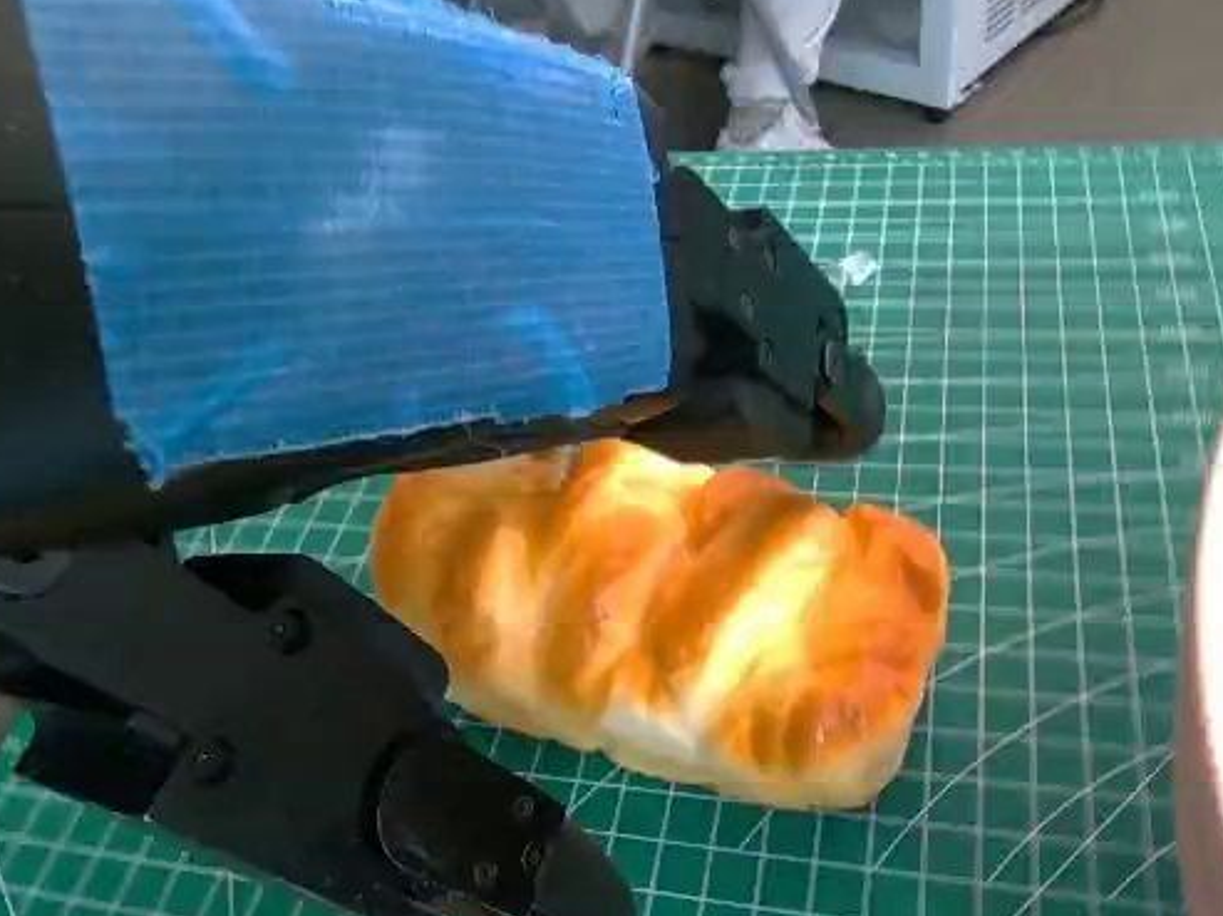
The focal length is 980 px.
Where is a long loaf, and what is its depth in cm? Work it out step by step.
Location: (675, 616)
Edges: (375, 518), (926, 692)
Size in pixels = sqrt((926 - 375)**2 + (692 - 518)**2) = 578 px
True size ~ 10.9 cm
Depth = focal length * true size / size in pixels = 980 * 10.9 / 578 = 18.5 cm
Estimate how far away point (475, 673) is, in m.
0.18
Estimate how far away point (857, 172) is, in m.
0.31
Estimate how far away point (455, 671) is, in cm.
18.2
